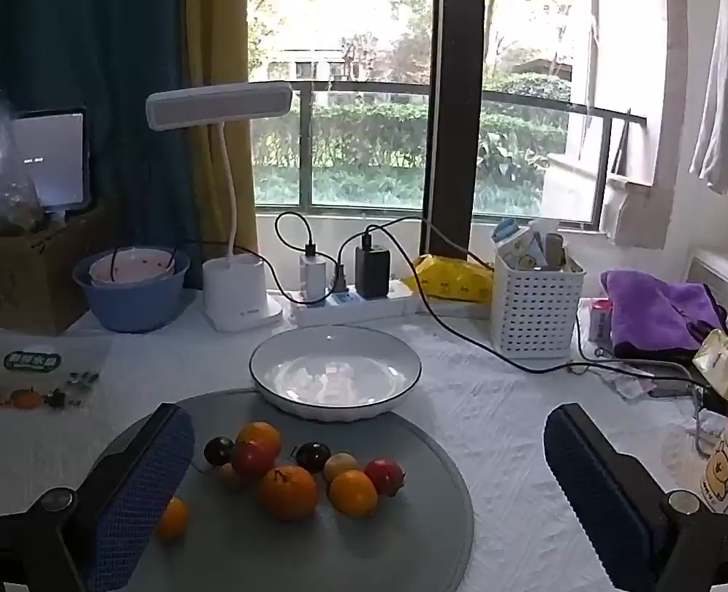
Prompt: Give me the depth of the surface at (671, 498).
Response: 2.5 in

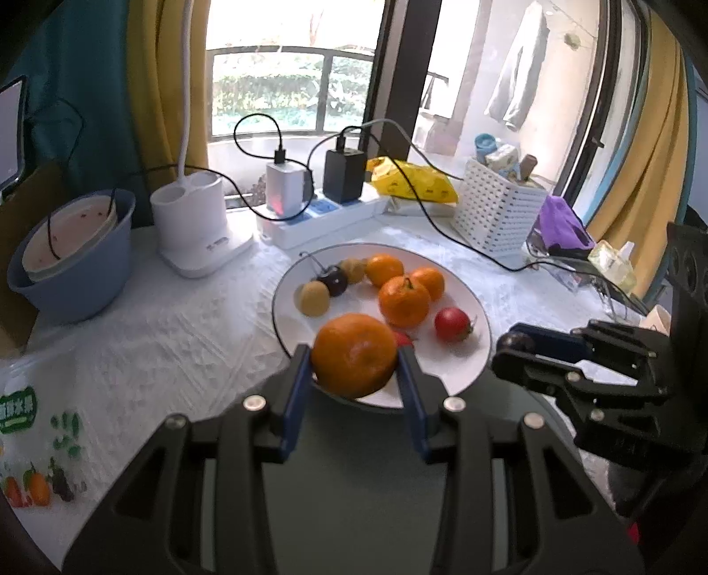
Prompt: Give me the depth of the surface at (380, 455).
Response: 5.9 in

